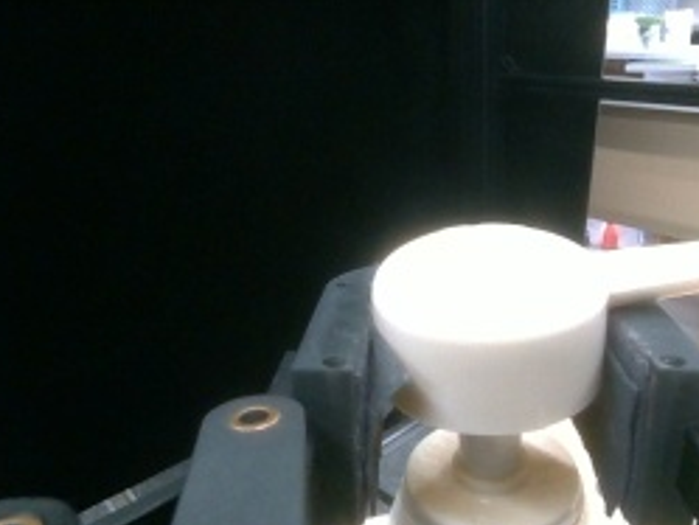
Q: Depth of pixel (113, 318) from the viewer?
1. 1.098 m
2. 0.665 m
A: 1
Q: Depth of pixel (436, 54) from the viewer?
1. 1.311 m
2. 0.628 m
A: 1
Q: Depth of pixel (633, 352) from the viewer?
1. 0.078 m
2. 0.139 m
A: 1
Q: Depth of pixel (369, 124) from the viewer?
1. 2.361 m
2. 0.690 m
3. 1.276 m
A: 3
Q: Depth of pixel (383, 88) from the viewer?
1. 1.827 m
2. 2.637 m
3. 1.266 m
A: 3
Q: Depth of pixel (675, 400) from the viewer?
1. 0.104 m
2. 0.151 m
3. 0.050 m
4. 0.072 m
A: 4
